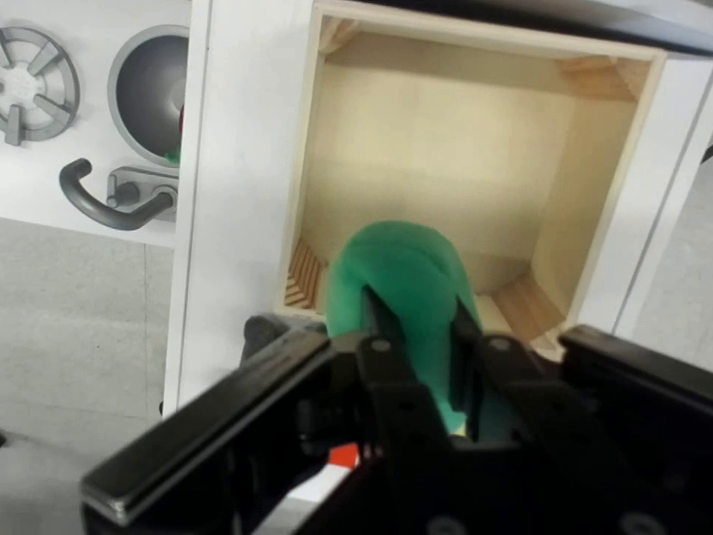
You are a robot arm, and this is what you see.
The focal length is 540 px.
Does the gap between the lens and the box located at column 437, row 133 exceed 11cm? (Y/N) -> Y
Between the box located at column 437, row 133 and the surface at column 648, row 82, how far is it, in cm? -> 9.3cm
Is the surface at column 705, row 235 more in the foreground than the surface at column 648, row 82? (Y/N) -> N
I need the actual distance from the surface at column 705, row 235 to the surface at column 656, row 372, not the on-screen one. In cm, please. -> 117.3cm
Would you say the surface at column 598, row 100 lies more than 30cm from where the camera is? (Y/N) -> N
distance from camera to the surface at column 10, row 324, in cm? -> 124.1cm
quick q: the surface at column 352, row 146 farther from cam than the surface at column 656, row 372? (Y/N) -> Y
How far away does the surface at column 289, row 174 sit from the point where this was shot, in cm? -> 28.6cm
